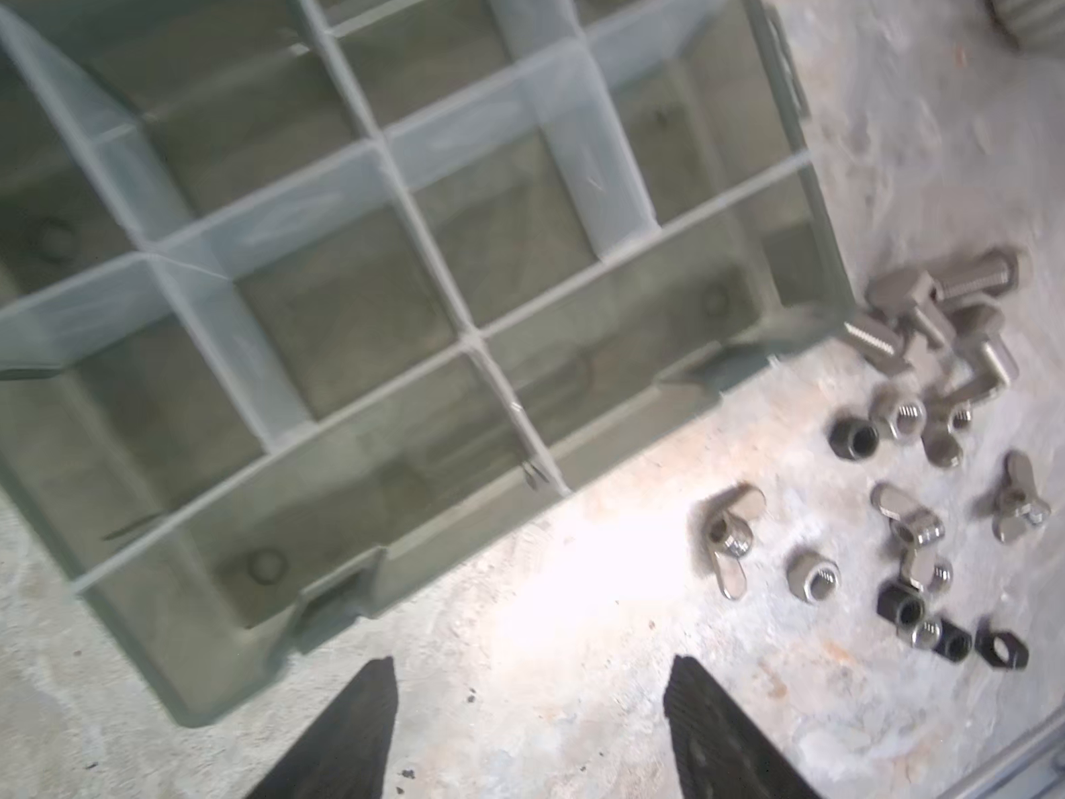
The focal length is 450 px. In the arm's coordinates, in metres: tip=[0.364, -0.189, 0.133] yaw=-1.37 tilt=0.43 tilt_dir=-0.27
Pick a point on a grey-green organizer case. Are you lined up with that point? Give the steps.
Grey-green organizer case: at (328, 286)
Going straight down, the gripper lands at: (477, 515)
Offset right in the picture ≈ -0.061 m
Offset up in the picture ≈ 0.096 m
Picture right, in the arm's axes = (cos(yaw), sin(yaw)) = (cos(-1.37), sin(-1.37)) = (0.199, -0.980)
Picture up, in the arm's axes = (-sin(yaw), cos(yaw)) = (0.980, 0.199)
Move = offset right × picture right + offset up × picture up = -0.061 × (0.199, -0.980) + 0.096 × (0.980, 0.199) = (0.082, 0.079) m
New position = tip + move = (0.364, -0.189) + (0.082, 0.079) = (0.446, -0.110) m
Length of the move = √(0.082² + 0.079²) = 0.114 m
Lined up (within 0.02 m)? 0.114 ≥ 0.02, so no
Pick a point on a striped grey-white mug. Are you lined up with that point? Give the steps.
Striped grey-white mug: at (1060, 21)
Going straight down, the gripper lands at: (477, 515)
Offset right in the picture ≈ 0.307 m
Offset up in the picture ≈ 0.234 m
Picture right, in the arm's axes = (cos(yaw), sin(yaw)) = (cos(-1.37), sin(-1.37)) = (0.199, -0.980)
Picture up, in the arm's axes = (-sin(yaw), cos(yaw)) = (0.980, 0.199)
Move = offset right × picture right + offset up × picture up = 0.307 × (0.199, -0.980) + 0.234 × (0.980, 0.199) = (0.290, -0.254) m
New position = tip + move = (0.364, -0.189) + (0.290, -0.254) = (0.654, -0.443) m
Length of the move = √(0.290² + (-0.254)²) = 0.386 m
Lined up (within 0.02 m)? 0.386 ≥ 0.02, so no
